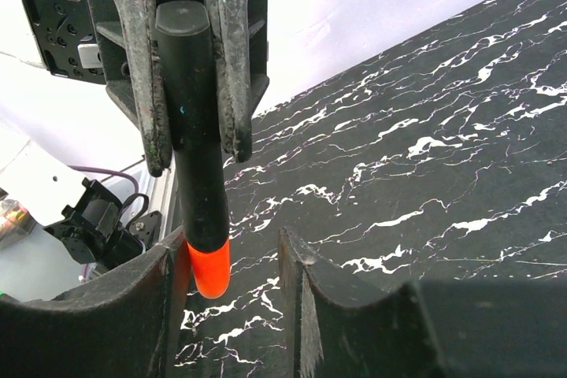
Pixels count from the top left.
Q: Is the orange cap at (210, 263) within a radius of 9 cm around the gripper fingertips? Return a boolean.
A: True
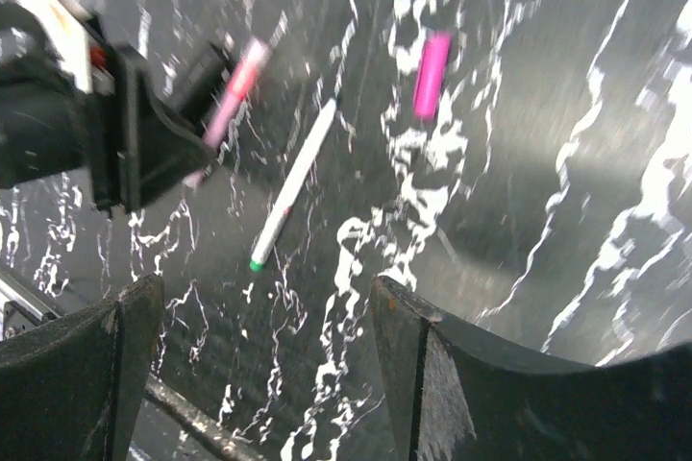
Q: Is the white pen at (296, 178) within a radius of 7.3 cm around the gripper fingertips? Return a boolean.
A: False
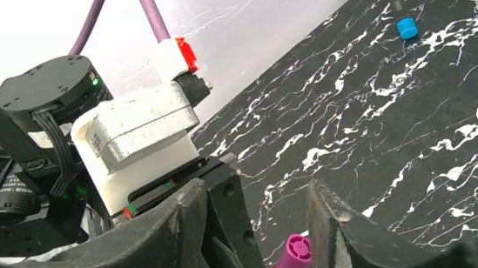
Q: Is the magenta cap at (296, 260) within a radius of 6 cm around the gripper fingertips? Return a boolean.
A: True
